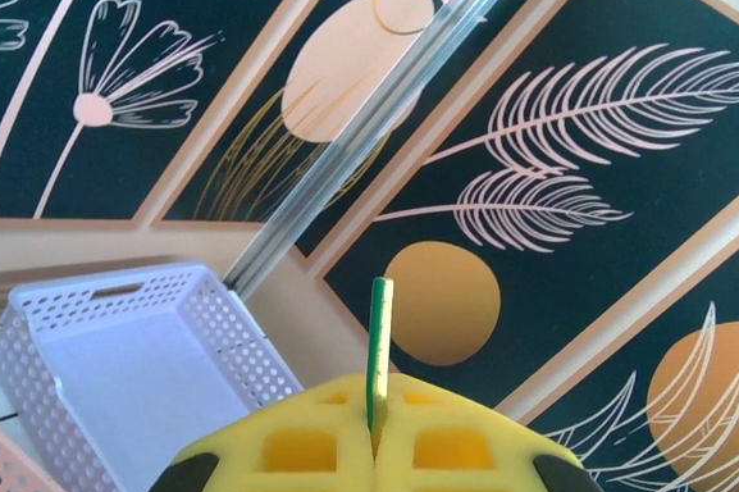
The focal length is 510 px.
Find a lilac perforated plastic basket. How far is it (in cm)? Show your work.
Position in the image: (121, 367)
Endpoints: (28, 433), (225, 289)
Apparent size = √((225 − 28)² + (433 − 289)²) = 244 px
True size ≈ 26.2 cm
Distance = focal length × true size ÷ apparent size = 510 × 26.2 ÷ 244 = 54.8 cm
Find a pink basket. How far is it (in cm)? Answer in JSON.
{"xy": [1, 479], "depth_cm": 36.2}
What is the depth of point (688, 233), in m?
0.585
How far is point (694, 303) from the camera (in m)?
0.581
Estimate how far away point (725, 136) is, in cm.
57.0
